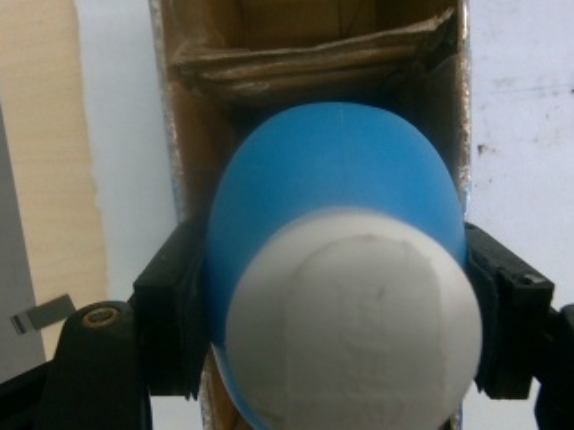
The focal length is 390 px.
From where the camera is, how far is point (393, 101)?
0.226m

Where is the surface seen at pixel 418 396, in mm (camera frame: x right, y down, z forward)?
(20, 28, 60)

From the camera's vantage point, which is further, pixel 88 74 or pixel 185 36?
pixel 88 74

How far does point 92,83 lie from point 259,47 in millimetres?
141

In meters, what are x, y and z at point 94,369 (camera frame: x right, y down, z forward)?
(-0.029, 0.023, 0.057)

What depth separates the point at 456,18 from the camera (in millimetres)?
125

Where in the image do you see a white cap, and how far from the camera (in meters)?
(354,323), 0.059 meters

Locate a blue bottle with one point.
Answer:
[327,206]

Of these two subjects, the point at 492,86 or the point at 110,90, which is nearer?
the point at 492,86

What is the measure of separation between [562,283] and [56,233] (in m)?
0.425

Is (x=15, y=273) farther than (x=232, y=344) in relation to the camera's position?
Yes

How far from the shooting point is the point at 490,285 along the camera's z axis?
3.02 inches

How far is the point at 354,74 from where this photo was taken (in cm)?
18.2

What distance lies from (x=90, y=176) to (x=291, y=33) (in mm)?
205

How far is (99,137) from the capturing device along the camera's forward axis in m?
0.319

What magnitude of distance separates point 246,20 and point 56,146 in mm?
195

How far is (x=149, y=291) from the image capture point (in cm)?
7.1

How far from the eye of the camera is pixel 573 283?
0.300 metres

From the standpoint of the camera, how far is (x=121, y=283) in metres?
0.334
